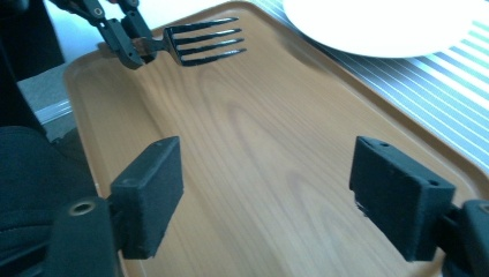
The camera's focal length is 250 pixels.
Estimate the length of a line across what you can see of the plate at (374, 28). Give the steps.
True size ≈ 19.2 cm
Edge pixels: (298, 28), (469, 28)
Apparent size = 469 - 298 = 171 px
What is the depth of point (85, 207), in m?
0.065
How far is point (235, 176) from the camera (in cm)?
21.6
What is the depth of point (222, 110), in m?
0.259
